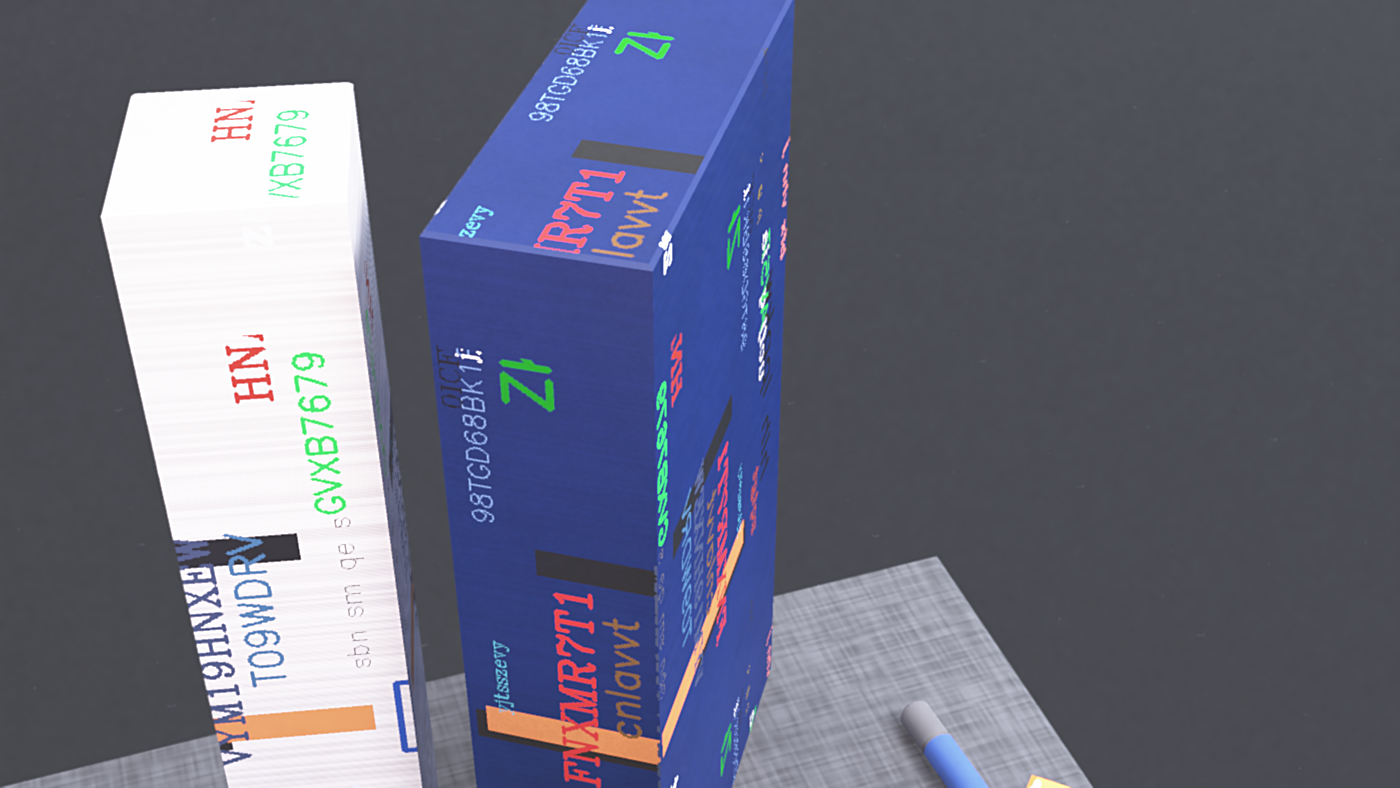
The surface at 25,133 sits 2.6 metres from the camera.
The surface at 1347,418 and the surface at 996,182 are 0.6 metres apart.
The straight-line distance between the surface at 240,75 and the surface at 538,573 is 2.5 metres.
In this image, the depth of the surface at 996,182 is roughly 2.5 metres.
